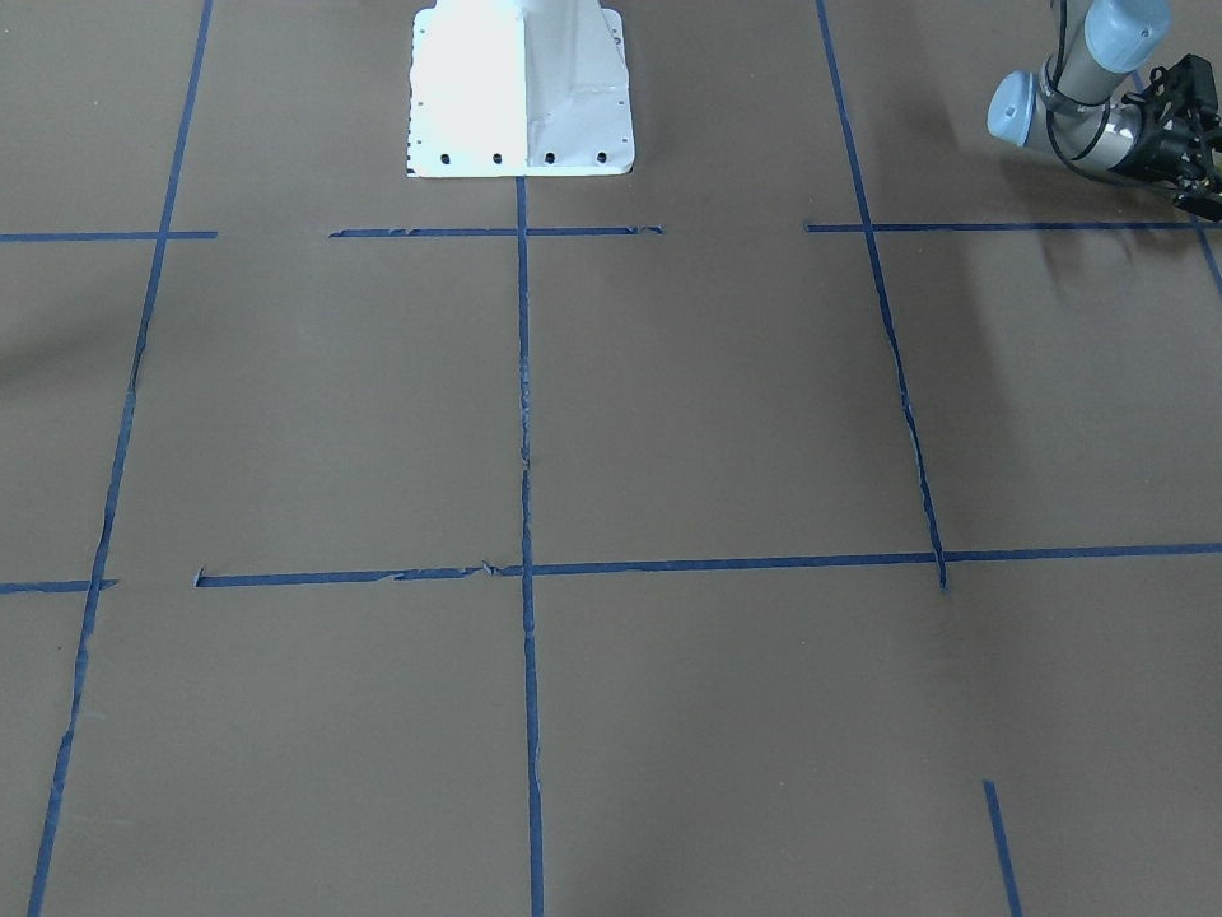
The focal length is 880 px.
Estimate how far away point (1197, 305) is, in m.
1.006
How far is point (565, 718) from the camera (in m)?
0.784
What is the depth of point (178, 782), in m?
0.752
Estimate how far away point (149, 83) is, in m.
1.069
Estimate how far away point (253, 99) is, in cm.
106.7
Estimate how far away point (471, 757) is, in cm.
76.7
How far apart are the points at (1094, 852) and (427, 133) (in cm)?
99.5
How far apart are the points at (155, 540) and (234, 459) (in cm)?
10.5
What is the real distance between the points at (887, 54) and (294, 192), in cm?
76.9
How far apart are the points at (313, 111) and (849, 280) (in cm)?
67.0
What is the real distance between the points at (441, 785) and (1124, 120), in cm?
100.3
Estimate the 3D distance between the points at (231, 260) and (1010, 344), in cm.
86.3
